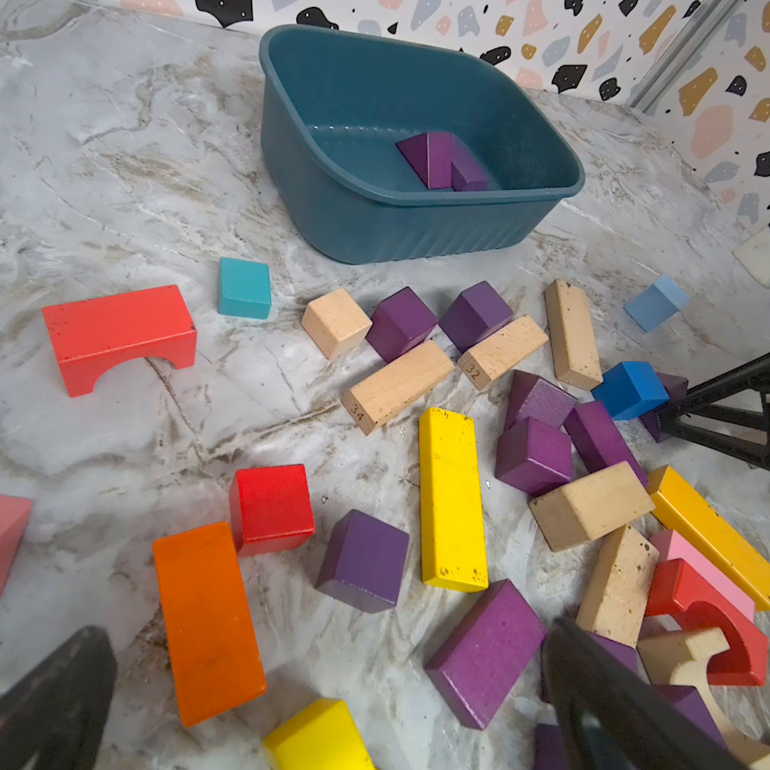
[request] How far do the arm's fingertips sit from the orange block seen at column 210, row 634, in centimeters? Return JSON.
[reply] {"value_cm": 7.5}
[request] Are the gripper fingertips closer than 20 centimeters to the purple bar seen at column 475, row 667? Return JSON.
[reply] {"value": true}
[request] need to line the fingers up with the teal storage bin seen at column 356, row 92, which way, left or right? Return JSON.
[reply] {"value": "right"}
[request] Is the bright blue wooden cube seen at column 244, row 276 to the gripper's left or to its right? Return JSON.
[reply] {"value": "left"}
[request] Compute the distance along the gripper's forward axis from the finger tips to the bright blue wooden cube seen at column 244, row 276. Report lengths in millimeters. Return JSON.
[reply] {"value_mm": 183}
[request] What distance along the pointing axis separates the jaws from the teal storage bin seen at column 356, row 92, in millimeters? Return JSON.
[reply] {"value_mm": 355}
